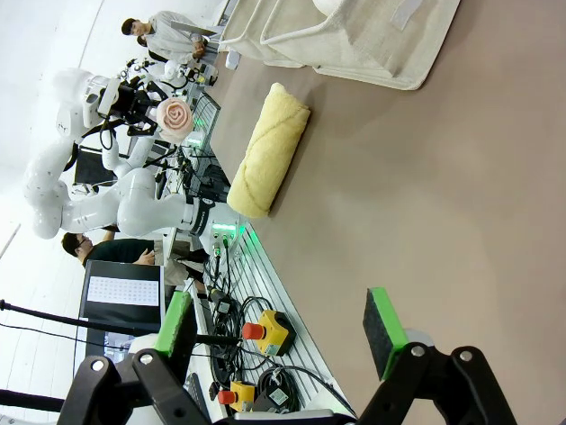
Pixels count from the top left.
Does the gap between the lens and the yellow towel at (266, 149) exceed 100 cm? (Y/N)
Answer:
N
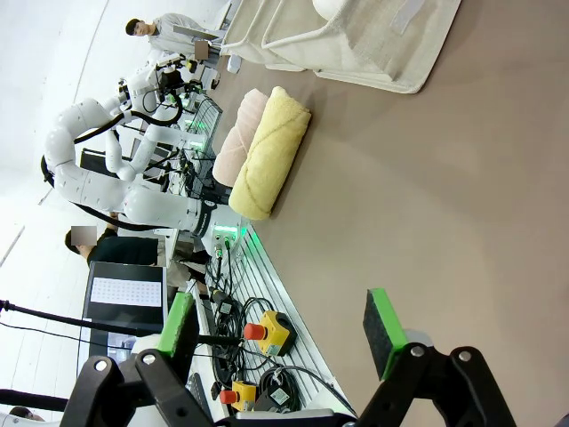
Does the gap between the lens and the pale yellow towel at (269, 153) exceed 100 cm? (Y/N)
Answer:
N
